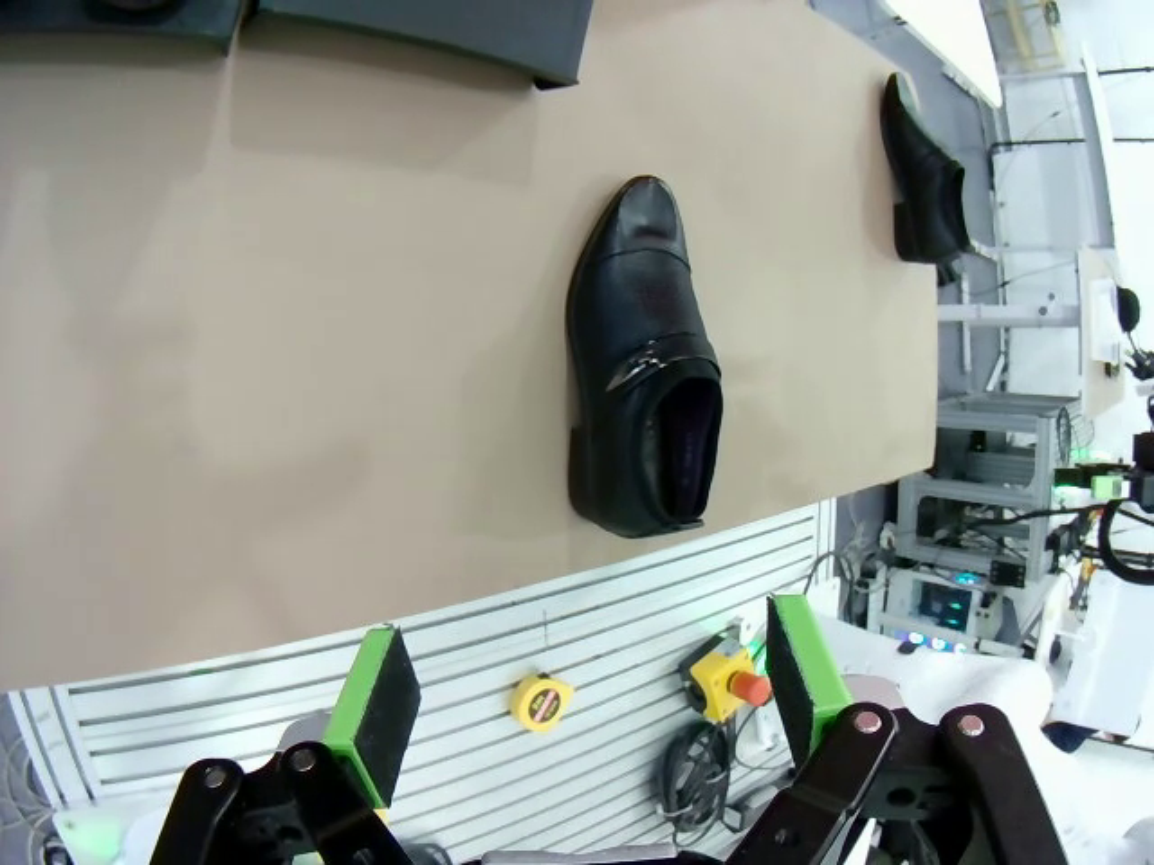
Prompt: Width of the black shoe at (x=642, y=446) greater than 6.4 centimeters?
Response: Yep.

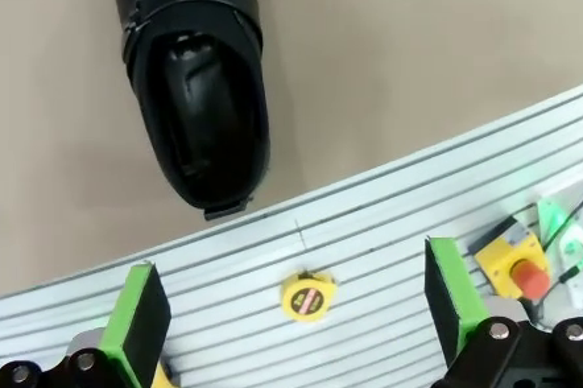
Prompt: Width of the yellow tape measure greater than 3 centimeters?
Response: Yep.

